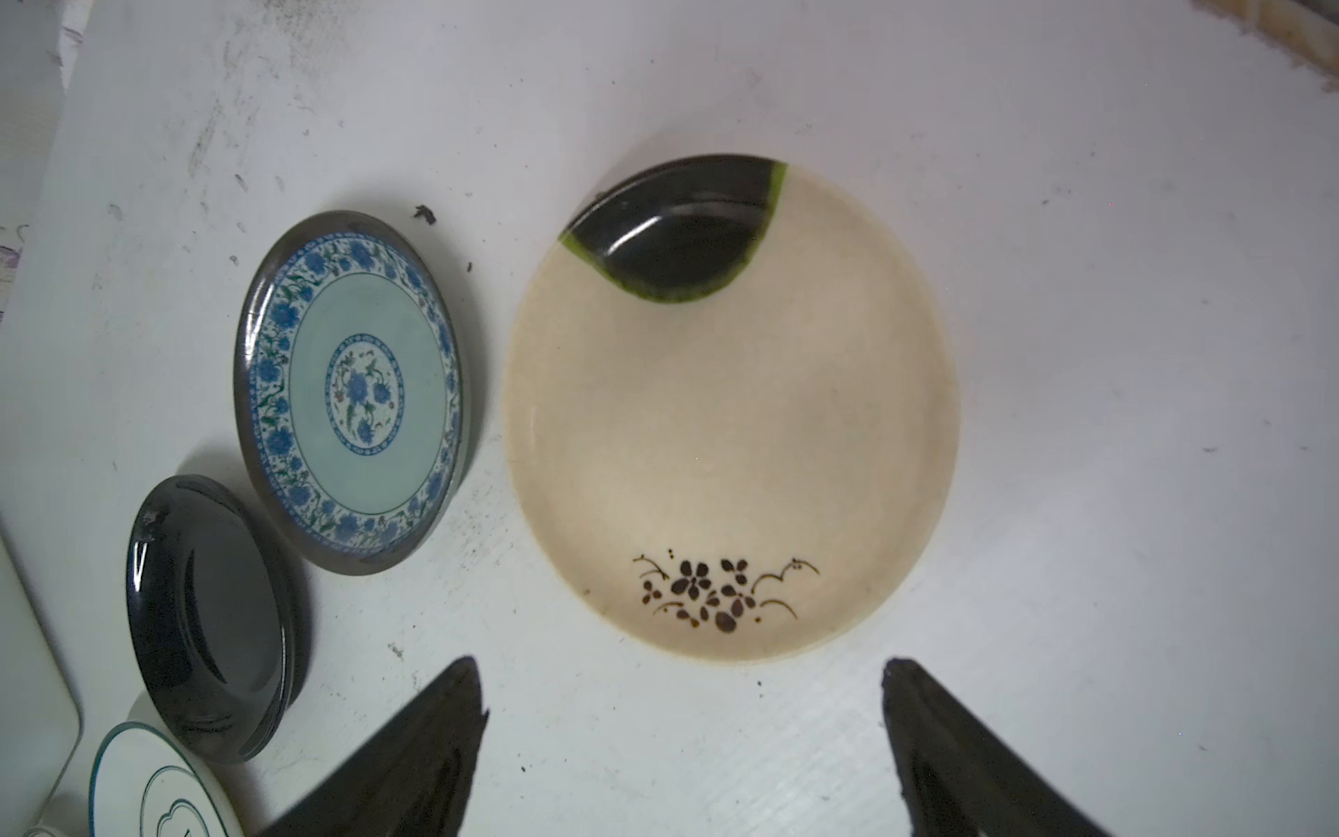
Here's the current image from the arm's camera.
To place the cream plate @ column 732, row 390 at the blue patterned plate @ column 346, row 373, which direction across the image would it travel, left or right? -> Left.
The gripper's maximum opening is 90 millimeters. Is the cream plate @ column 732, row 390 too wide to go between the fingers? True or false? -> True.
